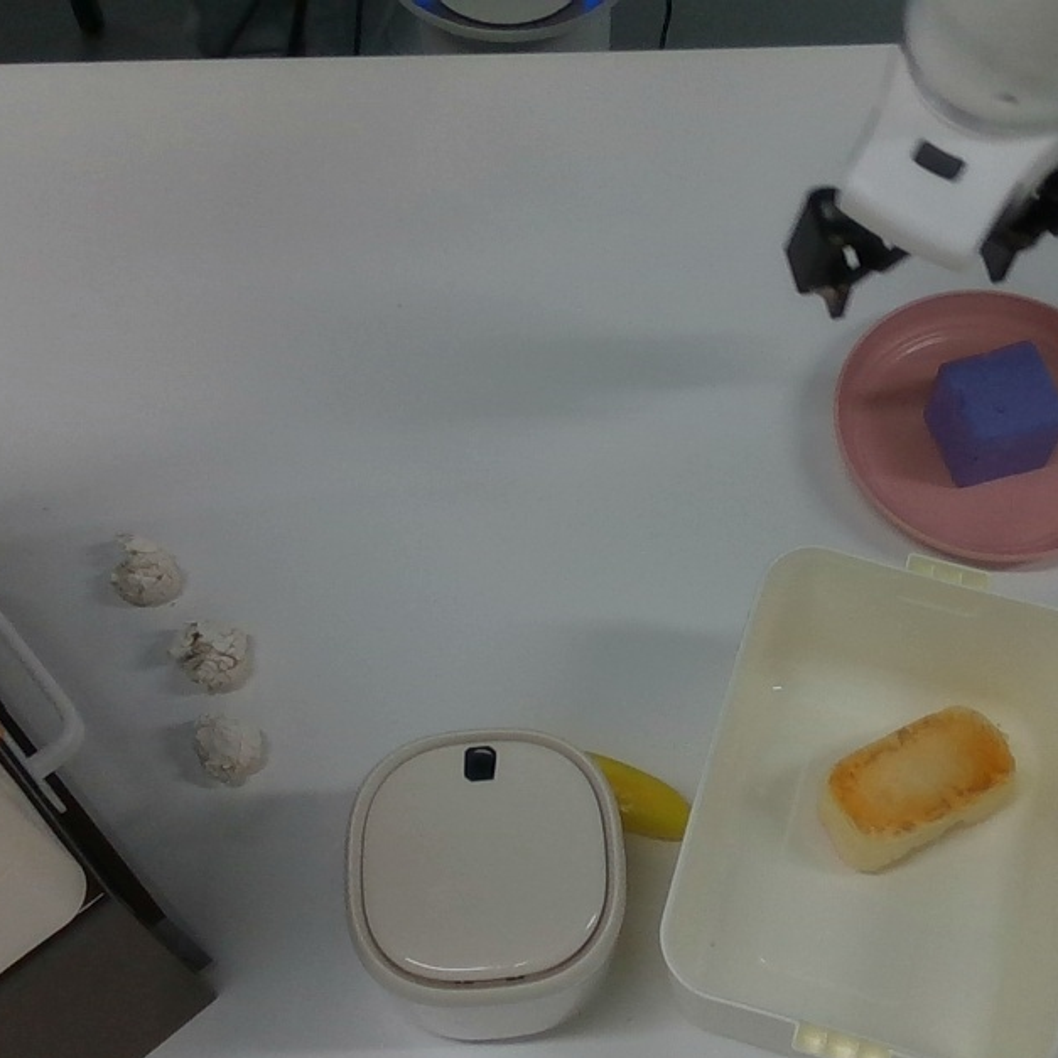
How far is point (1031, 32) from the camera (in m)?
0.562
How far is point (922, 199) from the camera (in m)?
0.632
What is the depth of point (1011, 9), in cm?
55.4
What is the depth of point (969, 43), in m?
0.587
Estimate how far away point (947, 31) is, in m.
0.595
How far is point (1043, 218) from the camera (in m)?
0.792
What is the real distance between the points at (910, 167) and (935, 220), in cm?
2.5
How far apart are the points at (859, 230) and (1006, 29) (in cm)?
21.3
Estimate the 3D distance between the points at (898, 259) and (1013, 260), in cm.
9.6
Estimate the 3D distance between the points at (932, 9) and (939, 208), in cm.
7.8
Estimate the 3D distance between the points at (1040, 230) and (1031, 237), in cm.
1.0
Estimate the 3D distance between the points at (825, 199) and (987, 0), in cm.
18.5
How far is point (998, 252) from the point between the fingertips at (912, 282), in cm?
4.9
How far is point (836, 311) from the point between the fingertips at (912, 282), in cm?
5.0
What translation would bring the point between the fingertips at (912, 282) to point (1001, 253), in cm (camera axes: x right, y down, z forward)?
4.4, -1.1, -2.3
